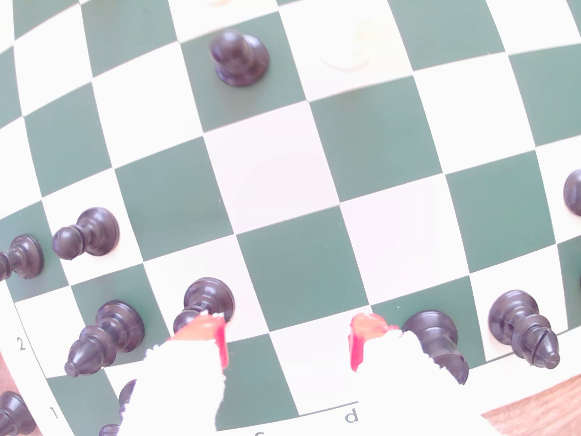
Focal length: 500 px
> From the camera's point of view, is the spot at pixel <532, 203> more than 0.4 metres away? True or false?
False.
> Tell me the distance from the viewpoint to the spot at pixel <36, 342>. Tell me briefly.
Somewhere near 0.186 metres.
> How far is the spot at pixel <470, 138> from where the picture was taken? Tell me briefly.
0.160 metres.
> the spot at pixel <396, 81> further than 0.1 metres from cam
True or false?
True.
